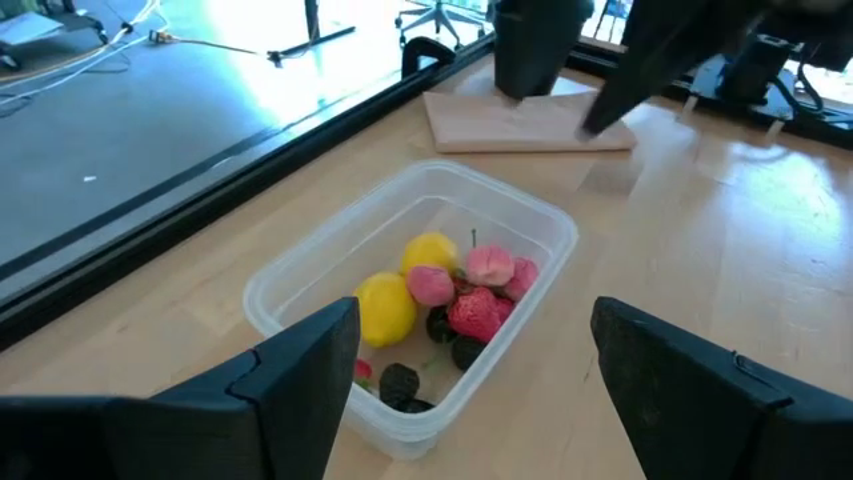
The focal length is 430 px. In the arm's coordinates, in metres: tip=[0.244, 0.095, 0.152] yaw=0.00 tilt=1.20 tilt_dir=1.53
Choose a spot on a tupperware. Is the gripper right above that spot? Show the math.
Tupperware: at (267, 307)
Spot straight below the gripper: below the picture
Gap right in the picture ≈ -0.084 m
Gap up in the picture ≈ 0.072 m
Picture right, in the arm's axes = (cos(yaw), sin(yaw)) = (cos(0.00), sin(0.00)) = (1.000, 0.000)
Picture up, in the arm's axes = (-sin(yaw), cos(yaw)) = (0.000, 1.000)
Move = gap right · picture right + gap up · picture up = -0.084 · (1.000, 0.000) + 0.072 · (0.000, 1.000) = (-0.084, 0.072) m
Goal = tip + move = (0.244, 0.095) + (-0.084, 0.072) = (0.160, 0.167) m
Distance to move = √((-0.084)² + 0.072²) = 0.111 m
Lined up (within 0.02 m)? 0.111 ≥ 0.02, so no
